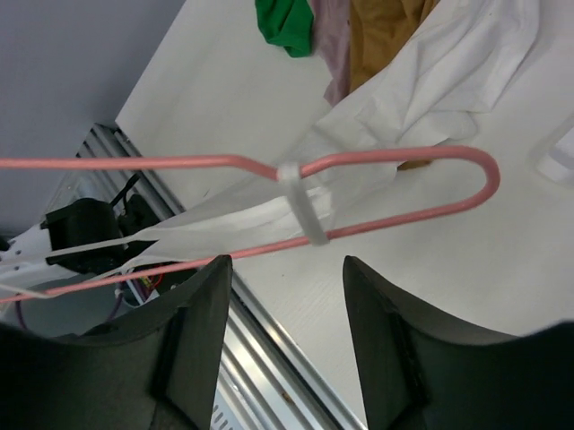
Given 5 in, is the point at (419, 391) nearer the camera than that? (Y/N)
Y
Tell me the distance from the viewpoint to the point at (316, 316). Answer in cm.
about 39.7 cm
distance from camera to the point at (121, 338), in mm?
about 68 mm
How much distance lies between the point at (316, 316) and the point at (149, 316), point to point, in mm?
about 329 mm
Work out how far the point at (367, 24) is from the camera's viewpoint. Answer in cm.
about 36.7 cm
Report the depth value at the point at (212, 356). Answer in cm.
about 11.7 cm
